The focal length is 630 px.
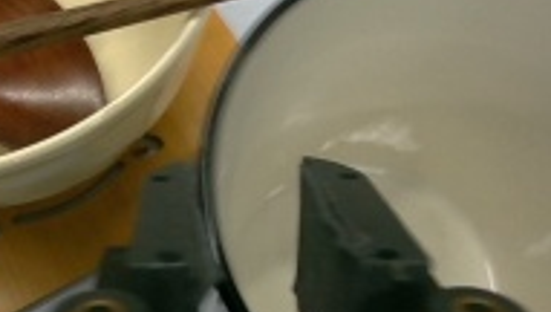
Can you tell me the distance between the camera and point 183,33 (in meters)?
0.126

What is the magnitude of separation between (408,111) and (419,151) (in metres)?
0.015

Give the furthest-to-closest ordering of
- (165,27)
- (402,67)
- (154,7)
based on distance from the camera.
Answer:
(165,27), (402,67), (154,7)

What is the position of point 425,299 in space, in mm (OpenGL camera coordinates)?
(17, -16, -74)

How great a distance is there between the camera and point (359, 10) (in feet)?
0.438

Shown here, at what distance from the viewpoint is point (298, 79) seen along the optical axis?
142mm

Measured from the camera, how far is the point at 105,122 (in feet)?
0.387

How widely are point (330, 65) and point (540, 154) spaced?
0.180 ft

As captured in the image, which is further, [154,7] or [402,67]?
[402,67]

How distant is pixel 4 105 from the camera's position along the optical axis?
0.155 m

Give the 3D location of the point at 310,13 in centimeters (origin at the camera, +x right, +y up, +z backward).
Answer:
(0.6, 2.8, -12.6)

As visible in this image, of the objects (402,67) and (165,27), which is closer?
(402,67)

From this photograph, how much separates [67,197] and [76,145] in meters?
0.063

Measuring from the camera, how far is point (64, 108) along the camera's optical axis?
16.1cm

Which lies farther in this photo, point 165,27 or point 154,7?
point 165,27

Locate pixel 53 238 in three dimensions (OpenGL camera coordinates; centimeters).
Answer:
(-6.3, -2.3, -17.1)

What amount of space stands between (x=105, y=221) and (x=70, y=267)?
1.6cm

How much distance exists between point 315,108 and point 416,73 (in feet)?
0.081

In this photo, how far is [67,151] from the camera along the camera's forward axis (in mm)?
119

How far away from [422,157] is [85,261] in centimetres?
9.7

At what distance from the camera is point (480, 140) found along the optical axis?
163mm

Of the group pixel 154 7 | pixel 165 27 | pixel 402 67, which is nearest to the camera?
pixel 154 7

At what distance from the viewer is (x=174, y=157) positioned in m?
0.186
